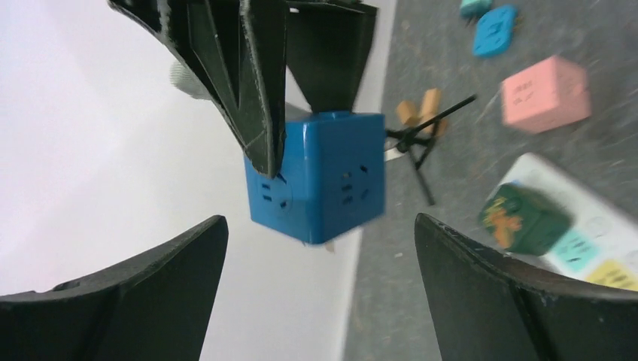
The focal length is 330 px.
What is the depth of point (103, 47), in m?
0.582
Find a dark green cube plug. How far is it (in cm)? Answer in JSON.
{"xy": [524, 218], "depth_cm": 31.4}
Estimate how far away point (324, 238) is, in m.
0.153
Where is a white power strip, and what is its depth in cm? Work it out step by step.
Location: (592, 256)
Edge pixels: (549, 264), (597, 195)
Apparent size = √((597 - 549)² + (264 - 195)²) = 84 px
Real size ≈ 8.3 cm
Depth = focal length · real size / apparent size = 330 · 8.3 / 84 = 32.6 cm
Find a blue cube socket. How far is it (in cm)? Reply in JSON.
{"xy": [322, 198], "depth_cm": 14.8}
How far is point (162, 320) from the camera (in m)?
0.088
